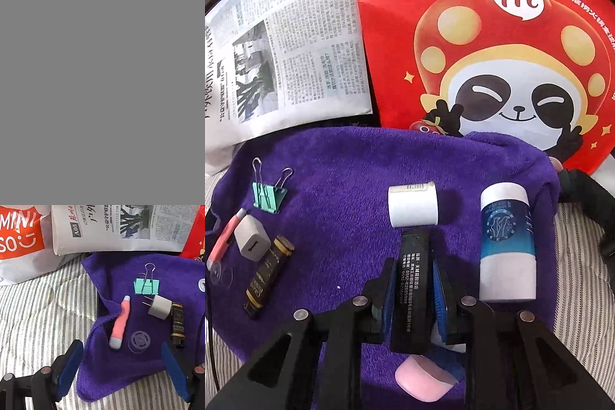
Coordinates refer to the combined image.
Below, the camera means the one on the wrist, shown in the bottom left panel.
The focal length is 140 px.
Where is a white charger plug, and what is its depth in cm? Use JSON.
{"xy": [160, 310], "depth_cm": 20.2}
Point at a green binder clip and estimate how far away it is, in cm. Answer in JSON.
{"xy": [146, 285], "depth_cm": 23.5}
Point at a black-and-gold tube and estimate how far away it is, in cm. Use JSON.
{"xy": [177, 324], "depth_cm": 20.5}
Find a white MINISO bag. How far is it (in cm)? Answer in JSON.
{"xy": [12, 229], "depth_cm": 12.1}
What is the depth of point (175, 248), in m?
0.266
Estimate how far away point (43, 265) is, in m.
0.211
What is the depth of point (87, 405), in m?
0.138
